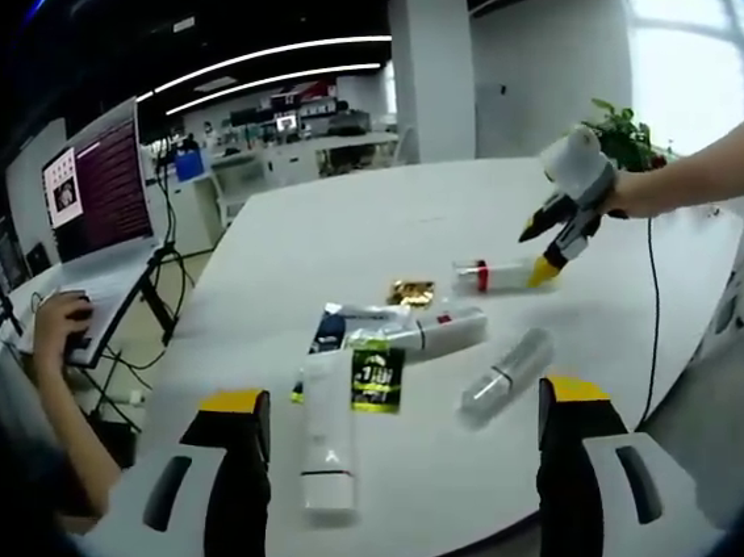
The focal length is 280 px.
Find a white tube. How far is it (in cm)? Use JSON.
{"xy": [329, 482], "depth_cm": 16.0}
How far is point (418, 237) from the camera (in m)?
0.57
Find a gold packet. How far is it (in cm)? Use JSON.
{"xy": [416, 294], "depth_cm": 40.6}
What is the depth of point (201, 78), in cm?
366.3
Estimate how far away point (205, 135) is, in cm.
448.9
